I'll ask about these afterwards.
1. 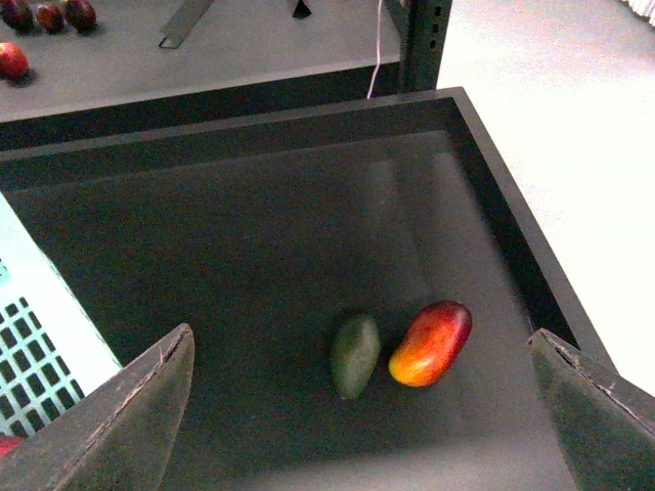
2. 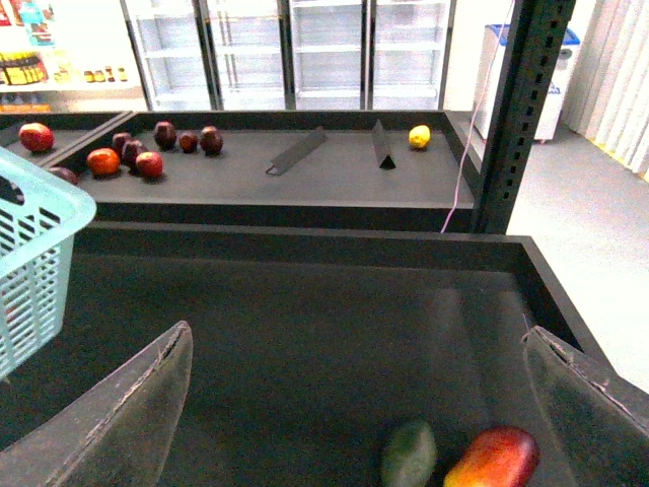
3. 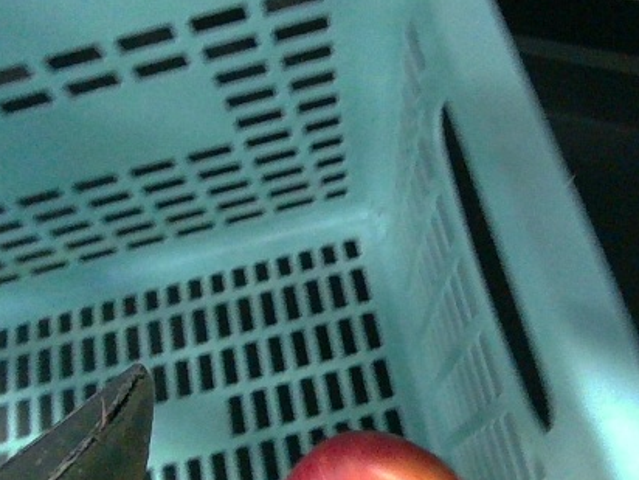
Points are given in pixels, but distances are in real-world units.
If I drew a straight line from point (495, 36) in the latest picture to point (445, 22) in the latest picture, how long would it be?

1.7 centimeters

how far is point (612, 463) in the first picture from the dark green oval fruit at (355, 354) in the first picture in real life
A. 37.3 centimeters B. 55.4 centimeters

A

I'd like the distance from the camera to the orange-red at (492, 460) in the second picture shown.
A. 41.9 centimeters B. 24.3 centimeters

A

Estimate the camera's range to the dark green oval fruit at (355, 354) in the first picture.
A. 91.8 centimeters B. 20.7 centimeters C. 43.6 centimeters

C

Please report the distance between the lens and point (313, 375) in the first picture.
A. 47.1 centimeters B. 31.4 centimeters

A

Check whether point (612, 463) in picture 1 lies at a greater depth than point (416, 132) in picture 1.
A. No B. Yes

A

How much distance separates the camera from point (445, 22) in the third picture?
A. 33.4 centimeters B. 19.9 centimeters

B

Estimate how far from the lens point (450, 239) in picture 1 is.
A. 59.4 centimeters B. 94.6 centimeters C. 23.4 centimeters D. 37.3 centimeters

A

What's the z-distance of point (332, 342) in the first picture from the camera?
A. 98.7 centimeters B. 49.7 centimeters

B

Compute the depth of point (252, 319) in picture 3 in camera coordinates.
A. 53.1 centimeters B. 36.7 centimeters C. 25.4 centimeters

B

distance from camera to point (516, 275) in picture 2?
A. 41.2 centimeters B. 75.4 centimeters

B

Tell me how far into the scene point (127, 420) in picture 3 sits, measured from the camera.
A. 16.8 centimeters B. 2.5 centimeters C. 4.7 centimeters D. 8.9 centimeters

D

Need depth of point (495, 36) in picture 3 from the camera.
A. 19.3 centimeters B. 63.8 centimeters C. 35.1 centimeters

A

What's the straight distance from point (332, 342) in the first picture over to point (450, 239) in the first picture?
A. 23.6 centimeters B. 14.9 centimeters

A

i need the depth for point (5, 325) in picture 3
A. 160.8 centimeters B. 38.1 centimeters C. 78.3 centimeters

B

